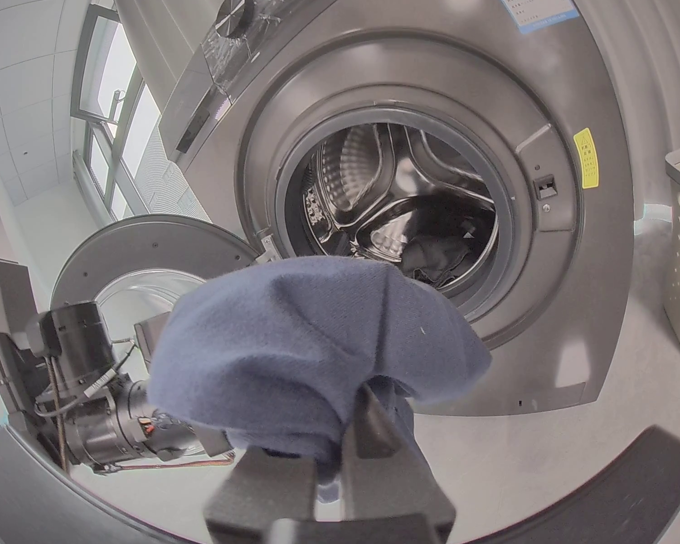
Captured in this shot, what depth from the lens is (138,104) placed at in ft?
3.873

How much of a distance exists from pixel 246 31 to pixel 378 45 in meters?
0.154

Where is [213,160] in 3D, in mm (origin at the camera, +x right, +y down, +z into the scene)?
(-202, -175, 317)

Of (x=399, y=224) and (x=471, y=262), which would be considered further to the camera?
(x=399, y=224)

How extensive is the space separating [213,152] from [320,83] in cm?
20.8

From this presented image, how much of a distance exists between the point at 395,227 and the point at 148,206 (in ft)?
8.394

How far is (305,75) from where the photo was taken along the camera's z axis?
0.652 feet

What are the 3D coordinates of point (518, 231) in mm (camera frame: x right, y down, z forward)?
(189, -38, 213)

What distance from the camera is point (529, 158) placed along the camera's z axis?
0.171 m

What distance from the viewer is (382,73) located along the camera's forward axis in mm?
176

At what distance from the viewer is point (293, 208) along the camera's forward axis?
34.6 centimetres

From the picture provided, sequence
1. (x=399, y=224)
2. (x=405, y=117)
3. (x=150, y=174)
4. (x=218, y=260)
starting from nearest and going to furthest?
(x=405, y=117) → (x=218, y=260) → (x=399, y=224) → (x=150, y=174)

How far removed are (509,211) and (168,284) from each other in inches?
17.50

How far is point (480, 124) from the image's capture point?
0.174m

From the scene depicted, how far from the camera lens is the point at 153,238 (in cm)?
28.7

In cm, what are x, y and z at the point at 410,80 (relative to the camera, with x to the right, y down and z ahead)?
(6.9, -17.5, 17.2)

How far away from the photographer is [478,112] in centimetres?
16.8

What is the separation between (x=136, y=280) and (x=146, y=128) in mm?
2015

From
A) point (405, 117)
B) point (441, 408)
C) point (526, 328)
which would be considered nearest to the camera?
point (405, 117)

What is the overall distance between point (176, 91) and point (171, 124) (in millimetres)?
60

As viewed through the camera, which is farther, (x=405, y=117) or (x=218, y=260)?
(x=218, y=260)

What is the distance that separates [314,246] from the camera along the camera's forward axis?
0.420 metres
